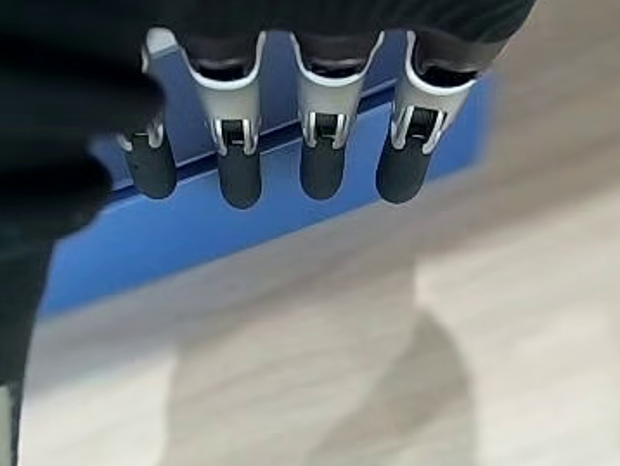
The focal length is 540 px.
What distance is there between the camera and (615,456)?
6.45 inches

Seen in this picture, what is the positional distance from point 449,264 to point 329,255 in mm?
45

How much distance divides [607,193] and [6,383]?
0.222m

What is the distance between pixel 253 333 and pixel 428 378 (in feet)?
0.215

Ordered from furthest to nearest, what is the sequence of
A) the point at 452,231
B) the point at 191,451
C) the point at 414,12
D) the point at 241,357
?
the point at 452,231
the point at 241,357
the point at 191,451
the point at 414,12

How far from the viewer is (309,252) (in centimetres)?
23.0

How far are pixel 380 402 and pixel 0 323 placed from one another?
145 millimetres

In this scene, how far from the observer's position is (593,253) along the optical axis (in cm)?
21.2

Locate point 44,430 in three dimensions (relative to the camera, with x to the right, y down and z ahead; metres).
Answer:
(-0.103, 0.076, 0.191)

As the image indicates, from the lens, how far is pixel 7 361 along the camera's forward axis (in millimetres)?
65

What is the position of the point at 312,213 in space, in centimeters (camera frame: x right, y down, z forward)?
(0.0, -0.7, 23.3)

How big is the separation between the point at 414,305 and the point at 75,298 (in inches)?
5.46

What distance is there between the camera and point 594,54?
0.922ft

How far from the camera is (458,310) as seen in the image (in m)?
0.203

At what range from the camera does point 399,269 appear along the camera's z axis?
0.219 meters

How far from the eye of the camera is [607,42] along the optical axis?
285 millimetres

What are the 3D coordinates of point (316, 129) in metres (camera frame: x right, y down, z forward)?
(0.001, -0.028, 0.159)

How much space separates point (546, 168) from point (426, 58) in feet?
0.435

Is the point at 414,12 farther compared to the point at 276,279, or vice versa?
the point at 276,279

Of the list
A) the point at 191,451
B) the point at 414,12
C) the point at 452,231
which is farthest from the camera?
the point at 452,231

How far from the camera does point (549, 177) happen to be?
0.238 meters

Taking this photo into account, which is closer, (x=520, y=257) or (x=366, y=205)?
(x=520, y=257)

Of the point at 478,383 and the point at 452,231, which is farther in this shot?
the point at 452,231
